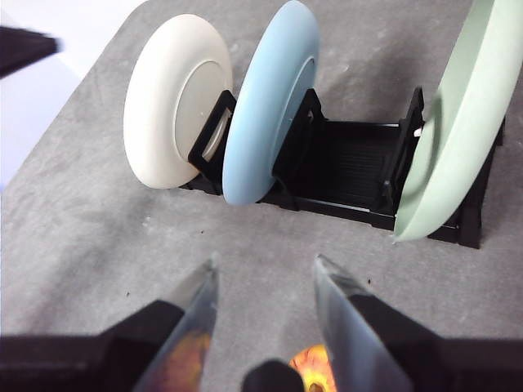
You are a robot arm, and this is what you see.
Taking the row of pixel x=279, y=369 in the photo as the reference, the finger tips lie above it.
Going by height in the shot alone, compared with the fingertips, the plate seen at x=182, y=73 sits higher.
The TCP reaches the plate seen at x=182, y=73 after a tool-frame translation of 84 mm to the left, 53 mm up and 270 mm forward.
